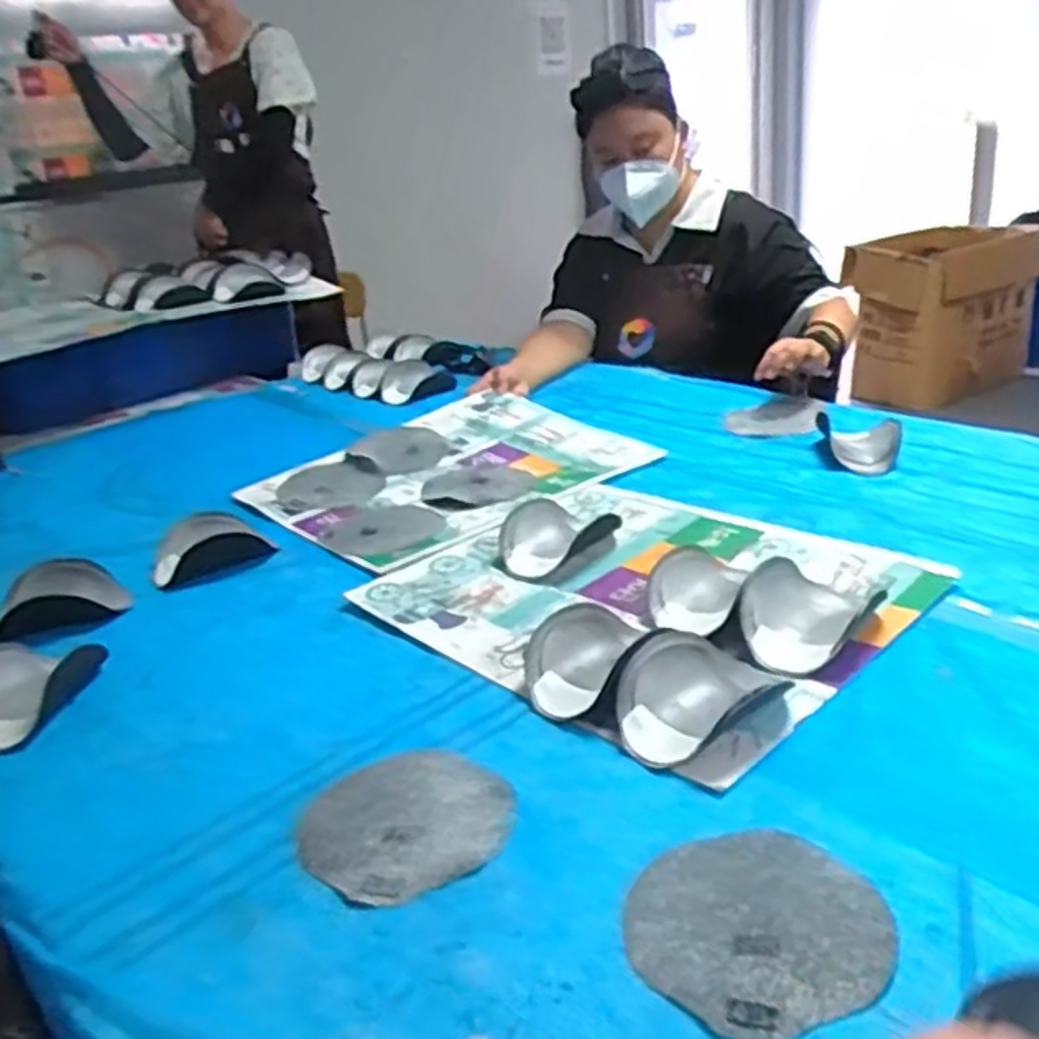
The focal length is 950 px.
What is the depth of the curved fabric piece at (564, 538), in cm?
104.5
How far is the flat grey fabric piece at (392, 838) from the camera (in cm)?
67.5
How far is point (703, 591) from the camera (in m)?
0.876
